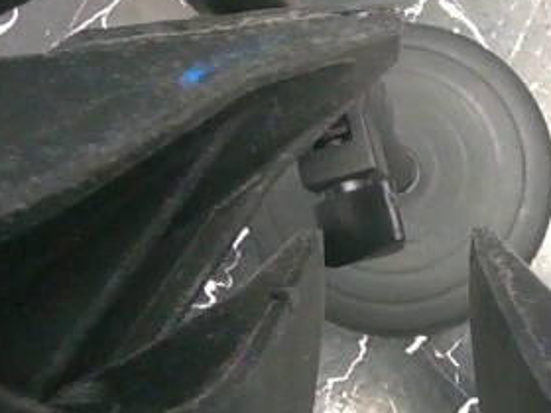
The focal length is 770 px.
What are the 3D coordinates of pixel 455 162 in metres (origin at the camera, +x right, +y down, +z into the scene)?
(0.067, -0.016, 0.280)

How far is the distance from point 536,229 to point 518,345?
0.195 meters

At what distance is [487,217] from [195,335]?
19.9 centimetres

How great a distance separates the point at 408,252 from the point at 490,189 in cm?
3.8

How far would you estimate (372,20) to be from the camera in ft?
0.354

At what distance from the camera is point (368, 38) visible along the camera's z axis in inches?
4.17

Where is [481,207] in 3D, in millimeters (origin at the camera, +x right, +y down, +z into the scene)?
(75, 1, 276)

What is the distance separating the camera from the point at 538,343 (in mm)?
88

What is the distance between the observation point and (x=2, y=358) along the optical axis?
8.3 cm

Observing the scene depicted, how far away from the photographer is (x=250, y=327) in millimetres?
99

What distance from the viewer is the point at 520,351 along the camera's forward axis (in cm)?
8.7

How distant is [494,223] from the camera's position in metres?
0.275

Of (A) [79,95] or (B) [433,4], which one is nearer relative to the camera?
(A) [79,95]

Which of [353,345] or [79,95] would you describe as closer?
[79,95]

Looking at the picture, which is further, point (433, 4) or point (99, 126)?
point (433, 4)

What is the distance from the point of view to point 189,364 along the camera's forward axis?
0.287 feet

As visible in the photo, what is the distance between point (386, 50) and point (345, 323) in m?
0.183

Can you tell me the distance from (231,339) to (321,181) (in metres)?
0.055

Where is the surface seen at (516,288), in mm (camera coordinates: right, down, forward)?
(35, 12, 108)

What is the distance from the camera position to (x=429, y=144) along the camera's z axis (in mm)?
281

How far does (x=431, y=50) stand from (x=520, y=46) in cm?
3.6
